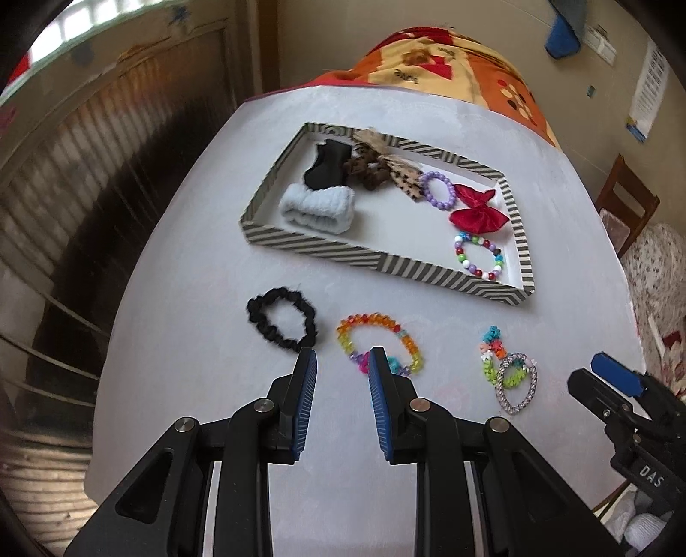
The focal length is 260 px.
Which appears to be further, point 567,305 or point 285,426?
point 567,305

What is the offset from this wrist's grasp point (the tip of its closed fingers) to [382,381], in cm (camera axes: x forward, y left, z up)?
(-3.6, -1.5, -0.1)

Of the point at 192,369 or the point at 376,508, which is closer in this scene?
the point at 376,508

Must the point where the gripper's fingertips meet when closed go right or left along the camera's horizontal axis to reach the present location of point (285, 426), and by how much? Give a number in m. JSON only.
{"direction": "left", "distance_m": 0.017}

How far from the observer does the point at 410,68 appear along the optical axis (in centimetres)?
40.3

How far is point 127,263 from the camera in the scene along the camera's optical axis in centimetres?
34.0

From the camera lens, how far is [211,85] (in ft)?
1.367

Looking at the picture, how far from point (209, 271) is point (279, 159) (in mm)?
167

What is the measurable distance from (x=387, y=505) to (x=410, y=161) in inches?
17.64

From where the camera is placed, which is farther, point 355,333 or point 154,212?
point 154,212

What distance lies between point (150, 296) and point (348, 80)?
501mm

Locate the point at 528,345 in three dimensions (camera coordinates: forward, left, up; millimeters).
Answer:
(250, -217, -69)

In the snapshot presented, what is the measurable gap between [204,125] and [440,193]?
0.530 metres

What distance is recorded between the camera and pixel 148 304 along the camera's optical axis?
0.770 ft

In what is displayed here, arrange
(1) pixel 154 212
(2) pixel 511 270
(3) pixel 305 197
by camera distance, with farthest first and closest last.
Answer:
(1) pixel 154 212 > (2) pixel 511 270 > (3) pixel 305 197

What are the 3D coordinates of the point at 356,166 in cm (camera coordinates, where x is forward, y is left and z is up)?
(31.1, -1.6, 15.4)

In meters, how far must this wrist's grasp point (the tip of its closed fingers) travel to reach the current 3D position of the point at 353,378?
0.105

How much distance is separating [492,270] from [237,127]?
475 mm

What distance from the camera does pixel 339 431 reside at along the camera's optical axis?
0.201 meters

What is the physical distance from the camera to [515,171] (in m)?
0.398

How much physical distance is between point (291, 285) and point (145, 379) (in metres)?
0.186

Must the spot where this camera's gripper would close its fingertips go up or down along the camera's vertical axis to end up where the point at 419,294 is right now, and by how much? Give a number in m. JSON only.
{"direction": "up", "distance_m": 0.027}

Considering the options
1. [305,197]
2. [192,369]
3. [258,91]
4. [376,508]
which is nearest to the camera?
[376,508]

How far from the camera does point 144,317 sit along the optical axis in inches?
8.96

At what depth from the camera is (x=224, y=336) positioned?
0.757ft

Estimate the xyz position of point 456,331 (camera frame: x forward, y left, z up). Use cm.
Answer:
(25.2, -11.7, -4.5)

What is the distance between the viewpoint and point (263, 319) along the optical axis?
0.233 metres
